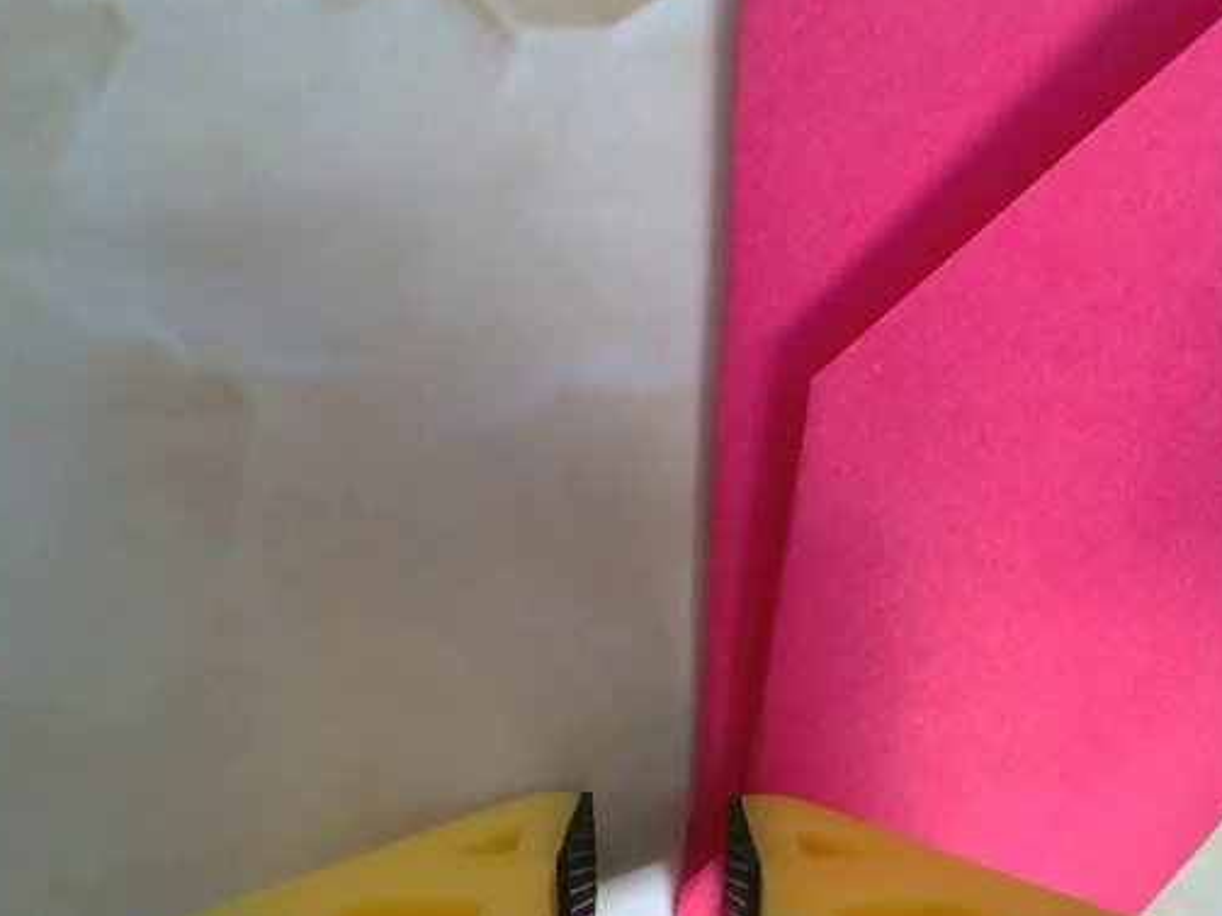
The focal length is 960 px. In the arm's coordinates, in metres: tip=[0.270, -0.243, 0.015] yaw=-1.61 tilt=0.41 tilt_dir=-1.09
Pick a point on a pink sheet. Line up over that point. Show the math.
Pink sheet: at (1084, 445)
Going straight down, the gripper lands at: (652, 822)
Error right in the image ~ 0.047 m
Error up in the image ~ 0.037 m
Image right, in the arm's axes = (cos(yaw), sin(yaw)) = (cos(-1.61), sin(-1.61)) = (-0.039, -0.999)
Image up, in the arm's axes = (-sin(yaw), cos(yaw)) = (0.999, -0.039)
Move = error right * image right + error up * image up = 0.047 * (-0.039, -0.999) + 0.037 * (0.999, -0.039) = (0.035, -0.048) m
New position = tip + move = (0.270, -0.243) + (0.035, -0.048) = (0.305, -0.291) m
Distance to move = sqrt(0.035**2 + (-0.048)**2) = 0.059 m
Lined up before moving (within 0.02 m)? 0.059 >= 0.02, so no
